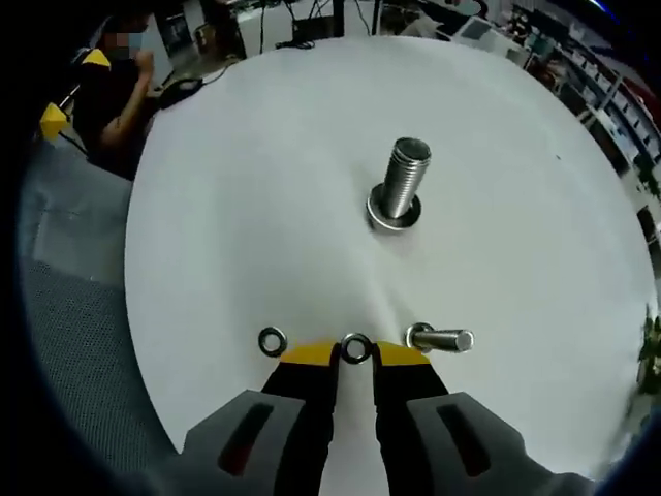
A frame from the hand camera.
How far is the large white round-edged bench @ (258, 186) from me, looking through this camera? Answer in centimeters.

16.2 centimeters

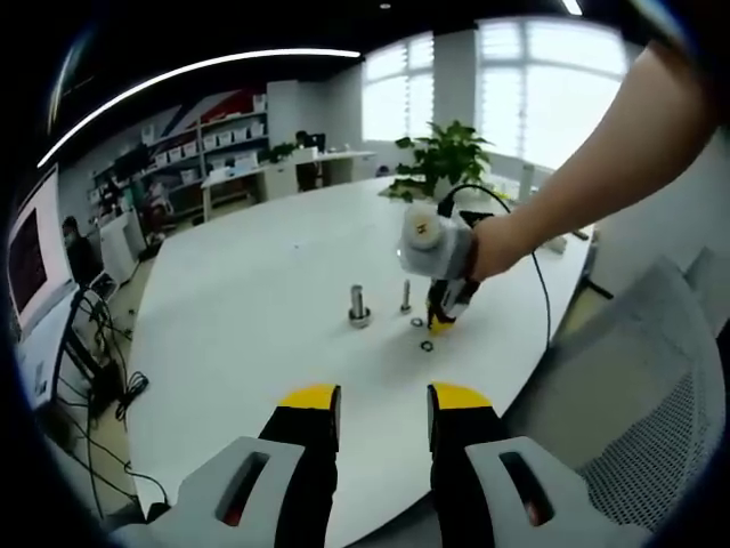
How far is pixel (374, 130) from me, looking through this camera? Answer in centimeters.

371.4 centimeters

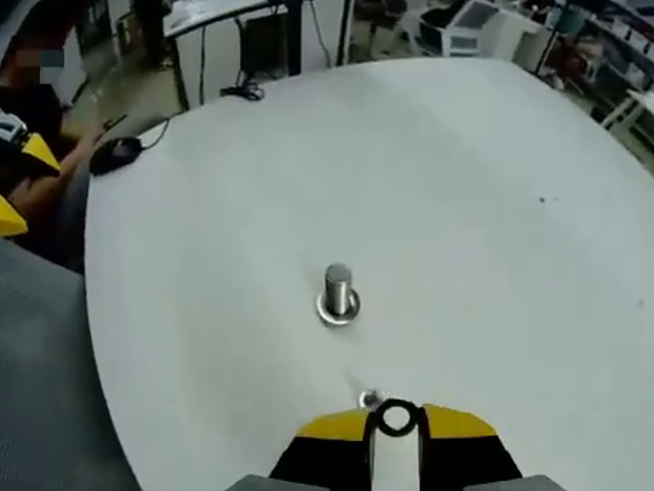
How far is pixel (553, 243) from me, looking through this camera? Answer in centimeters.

30.3 centimeters

